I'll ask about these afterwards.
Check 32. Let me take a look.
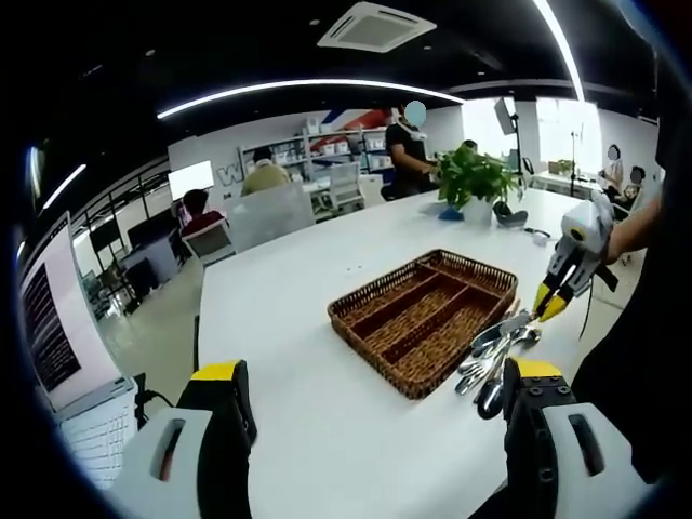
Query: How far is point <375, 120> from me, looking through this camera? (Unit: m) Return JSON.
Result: {"value_m": 5.32}
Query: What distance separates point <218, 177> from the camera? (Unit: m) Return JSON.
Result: {"value_m": 4.13}
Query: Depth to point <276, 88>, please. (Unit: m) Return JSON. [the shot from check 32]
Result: {"value_m": 3.26}
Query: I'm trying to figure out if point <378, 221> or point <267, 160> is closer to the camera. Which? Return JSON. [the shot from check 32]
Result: {"value": "point <378, 221>"}
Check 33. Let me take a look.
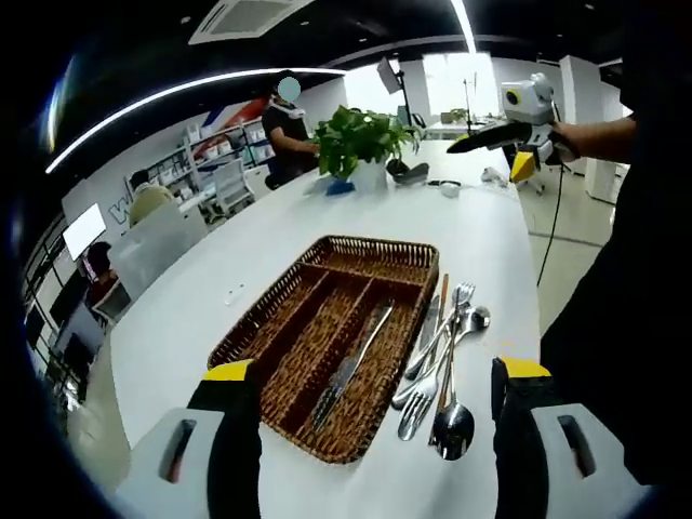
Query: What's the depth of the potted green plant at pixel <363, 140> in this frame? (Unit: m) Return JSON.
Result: {"value_m": 0.63}
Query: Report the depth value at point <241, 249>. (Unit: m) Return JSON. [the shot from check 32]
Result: {"value_m": 1.04}
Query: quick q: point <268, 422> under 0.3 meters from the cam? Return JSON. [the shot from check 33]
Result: {"value": true}
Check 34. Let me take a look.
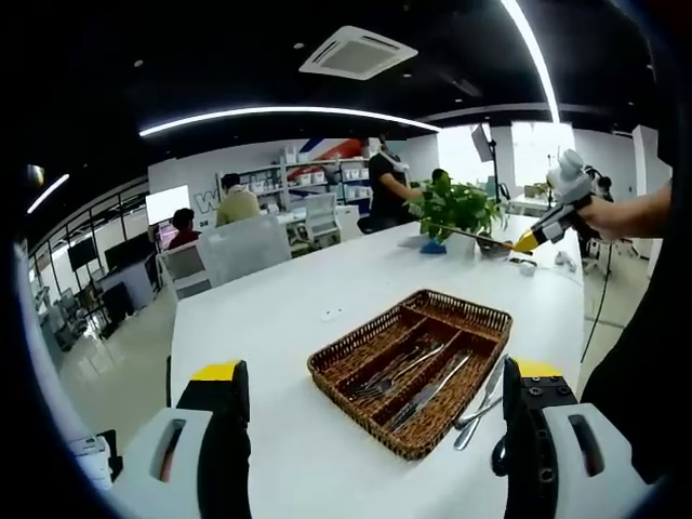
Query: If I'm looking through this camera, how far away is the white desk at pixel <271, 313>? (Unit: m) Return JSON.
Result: {"value_m": 0.63}
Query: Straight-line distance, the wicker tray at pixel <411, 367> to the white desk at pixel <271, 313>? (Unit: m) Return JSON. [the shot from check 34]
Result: {"value_m": 0.45}
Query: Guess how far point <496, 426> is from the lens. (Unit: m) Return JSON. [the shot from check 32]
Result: {"value_m": 0.22}
